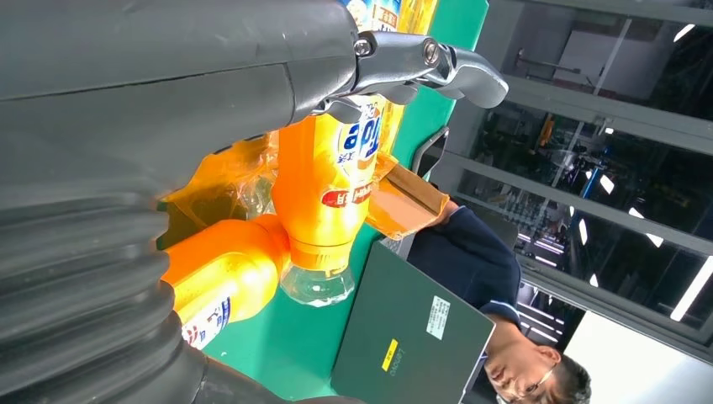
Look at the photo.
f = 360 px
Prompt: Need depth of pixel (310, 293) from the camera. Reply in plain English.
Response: Looking through the camera, pixel (310, 293) is about 11.4 in away.

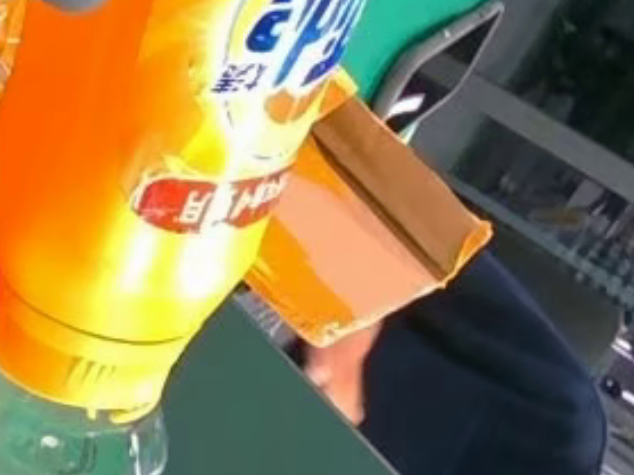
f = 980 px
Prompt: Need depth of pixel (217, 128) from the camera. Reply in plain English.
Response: Looking through the camera, pixel (217, 128) is about 7.7 in away.

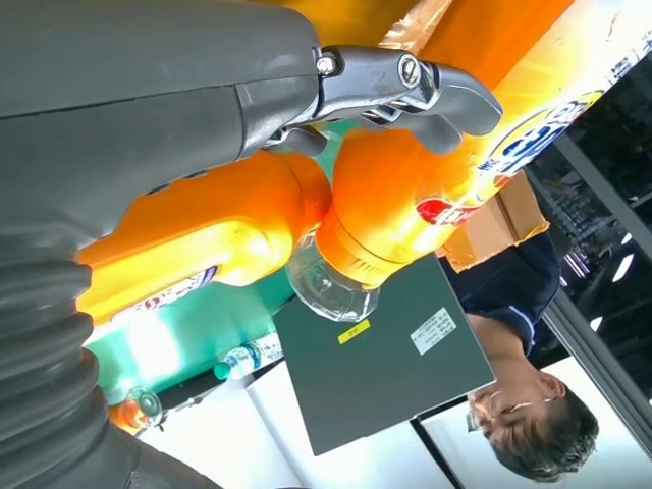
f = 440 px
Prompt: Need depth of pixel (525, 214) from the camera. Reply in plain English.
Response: Looking through the camera, pixel (525, 214) is about 13.9 in away.

